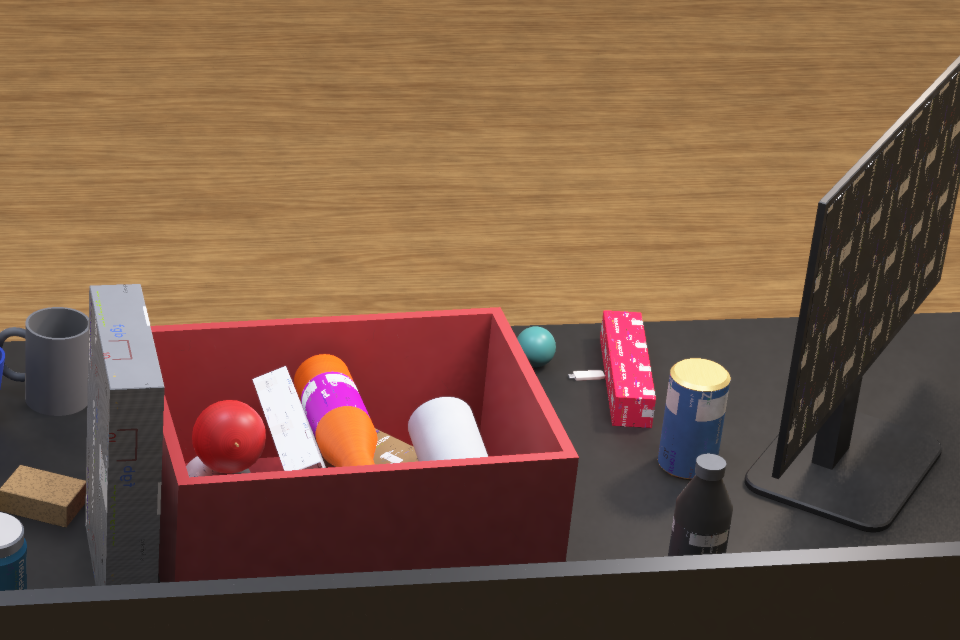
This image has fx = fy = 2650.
> how far between the surface at 693,84 and the can at 692,415
Use a full sentence.
In the real scene, the surface at 693,84 and the can at 692,415 are separated by 250 centimeters, point to point.
> How far would I have to move to get from the bottle at 335,411 to the box at 123,438 in a straight line? Use a full sentence.
The straight-line distance between the bottle at 335,411 and the box at 123,438 is 30 centimeters.
> What's the distance from my viewpoint to the bottle at 335,411? Use a full sentence.
The distance from the camera to the bottle at 335,411 is 270 centimeters.
> What's the straight distance from the surface at 945,623 over to the surface at 144,405? Use a full sentence.
A string stretched from the surface at 945,623 to the surface at 144,405 would measure 76 centimeters.
> How far is the surface at 538,366 from the surface at 223,15? Use a full sentence.
The surface at 538,366 and the surface at 223,15 sit about 247 centimeters from each other.
> For this image, is the camera closer to the can at 692,415 or not, when compared with the box at 123,438? (Y/N)
N
